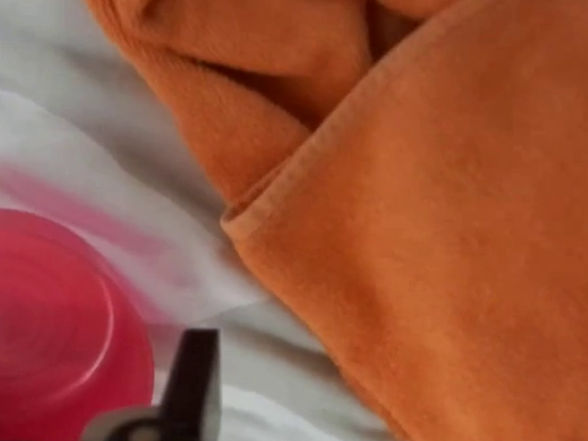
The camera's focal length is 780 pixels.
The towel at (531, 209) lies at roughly 10.7 inches from the camera.
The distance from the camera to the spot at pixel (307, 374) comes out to 13.5 inches.
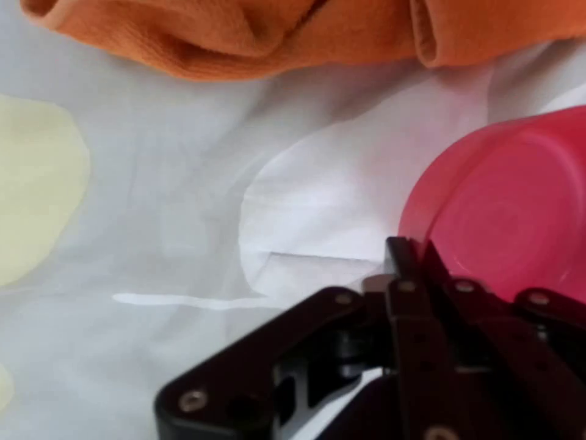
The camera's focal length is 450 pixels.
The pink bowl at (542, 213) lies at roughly 7.5 inches from the camera.
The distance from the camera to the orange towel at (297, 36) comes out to 7.4 inches.
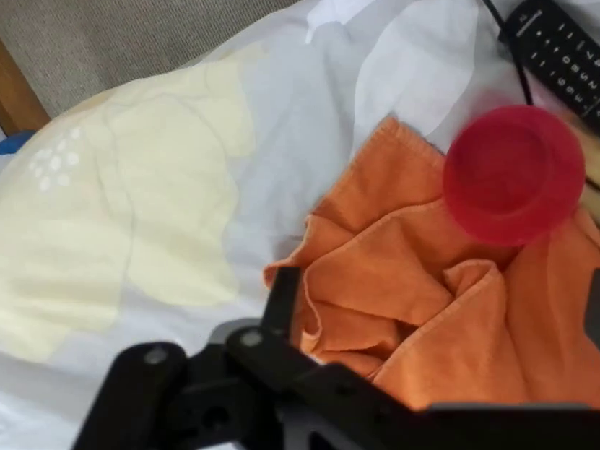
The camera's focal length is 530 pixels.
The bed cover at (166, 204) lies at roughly 20.3 inches from the camera.
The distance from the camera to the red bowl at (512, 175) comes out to 18.6 inches.
